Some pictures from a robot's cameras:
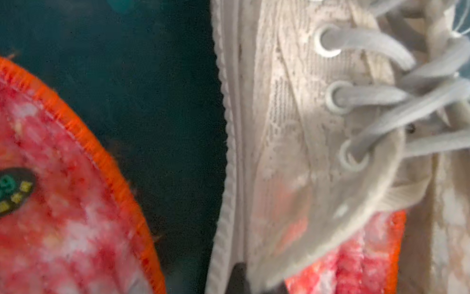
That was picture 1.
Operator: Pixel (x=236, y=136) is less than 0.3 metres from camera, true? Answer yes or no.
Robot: Yes
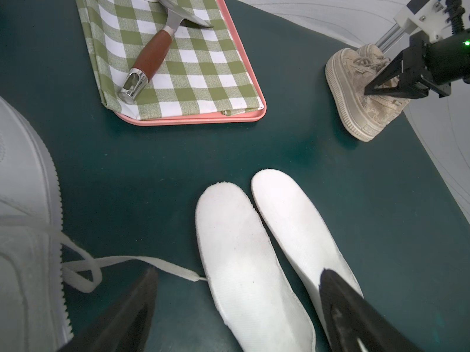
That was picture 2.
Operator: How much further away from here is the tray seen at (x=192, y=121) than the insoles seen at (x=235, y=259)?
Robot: ~0.051 metres
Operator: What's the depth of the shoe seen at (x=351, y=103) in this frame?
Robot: ~0.389 metres
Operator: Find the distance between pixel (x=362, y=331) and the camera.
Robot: ~0.065 metres
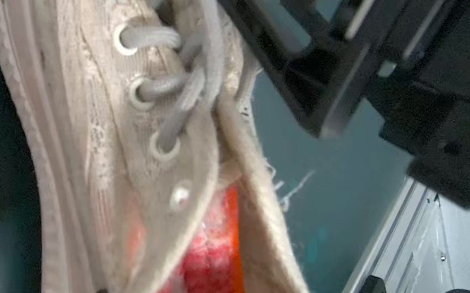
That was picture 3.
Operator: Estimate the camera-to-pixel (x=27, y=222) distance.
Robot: ~0.130 metres
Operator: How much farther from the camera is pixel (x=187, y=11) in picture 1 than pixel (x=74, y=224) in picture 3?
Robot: 0.047 metres
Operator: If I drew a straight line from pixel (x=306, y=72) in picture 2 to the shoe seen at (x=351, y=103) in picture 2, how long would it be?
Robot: ~0.114 metres
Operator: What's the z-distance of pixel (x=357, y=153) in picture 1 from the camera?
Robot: ~0.104 metres
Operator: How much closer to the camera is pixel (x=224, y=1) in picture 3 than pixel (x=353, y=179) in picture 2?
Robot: 0.226 metres
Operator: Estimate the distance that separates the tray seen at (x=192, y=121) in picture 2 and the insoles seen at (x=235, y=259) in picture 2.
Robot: ~0.160 metres
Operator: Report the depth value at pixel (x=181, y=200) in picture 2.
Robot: ~0.216 metres
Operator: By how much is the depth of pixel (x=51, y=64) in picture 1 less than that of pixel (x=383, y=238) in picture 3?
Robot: 0.312 metres
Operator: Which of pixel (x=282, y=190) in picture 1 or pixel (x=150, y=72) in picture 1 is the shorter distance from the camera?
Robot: Pixel (x=282, y=190) in picture 1
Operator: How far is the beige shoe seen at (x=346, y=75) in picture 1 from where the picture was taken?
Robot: ~0.108 metres
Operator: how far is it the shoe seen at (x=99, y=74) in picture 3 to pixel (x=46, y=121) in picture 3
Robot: ~0.020 metres
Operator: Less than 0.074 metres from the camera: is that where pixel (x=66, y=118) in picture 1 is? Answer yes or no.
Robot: No
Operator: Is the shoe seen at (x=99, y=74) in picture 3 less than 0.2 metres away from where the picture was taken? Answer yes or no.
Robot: Yes
